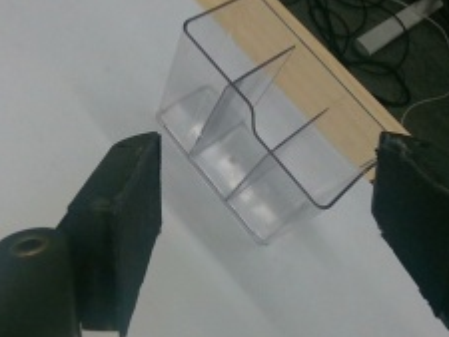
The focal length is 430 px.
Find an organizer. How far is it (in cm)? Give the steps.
Position in the image: (274, 132)
Edge pixels: (198, 168), (318, 59)
Span in pixels = √((318 - 198)² + (168 - 59)²) = 162 px
Actual span ≈ 11.4 cm
Depth = focal length · actual span / span in pixels = 430 · 11.4 / 162 = 30.3 cm
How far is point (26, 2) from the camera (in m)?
0.332
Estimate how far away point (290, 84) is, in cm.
28.7
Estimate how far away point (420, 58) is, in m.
1.481
